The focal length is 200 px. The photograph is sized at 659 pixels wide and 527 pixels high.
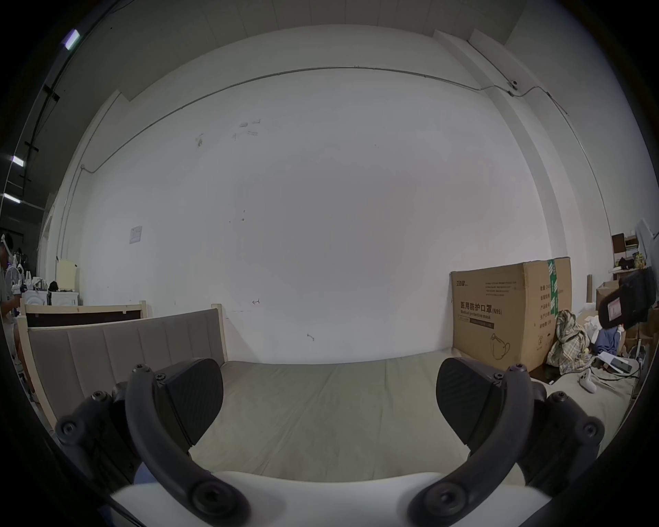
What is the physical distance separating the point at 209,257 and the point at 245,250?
0.964ft

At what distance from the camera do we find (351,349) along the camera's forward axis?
1.10 meters

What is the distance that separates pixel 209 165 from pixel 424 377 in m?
2.06

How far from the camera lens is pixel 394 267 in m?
1.14

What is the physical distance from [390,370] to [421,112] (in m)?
2.01

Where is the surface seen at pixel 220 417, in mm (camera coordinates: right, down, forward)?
(-398, 554, 485)

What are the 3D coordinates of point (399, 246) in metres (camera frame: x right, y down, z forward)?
(0.427, -0.112, 1.153)

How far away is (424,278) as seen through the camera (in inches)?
44.39

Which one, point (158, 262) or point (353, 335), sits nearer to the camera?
point (353, 335)

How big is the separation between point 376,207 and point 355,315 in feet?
2.24

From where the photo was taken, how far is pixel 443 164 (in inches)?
46.94

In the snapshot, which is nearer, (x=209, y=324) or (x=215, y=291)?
(x=209, y=324)

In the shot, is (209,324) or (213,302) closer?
(209,324)

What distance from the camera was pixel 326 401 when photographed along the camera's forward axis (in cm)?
65.5

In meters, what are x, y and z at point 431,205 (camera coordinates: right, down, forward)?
(0.687, -0.402, 1.168)

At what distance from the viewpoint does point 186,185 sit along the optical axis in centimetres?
128.0

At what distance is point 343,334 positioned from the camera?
1112mm

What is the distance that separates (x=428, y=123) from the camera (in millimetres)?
1235

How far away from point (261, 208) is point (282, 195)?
164mm

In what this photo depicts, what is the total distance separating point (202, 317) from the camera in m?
0.92

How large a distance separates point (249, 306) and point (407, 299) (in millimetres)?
990
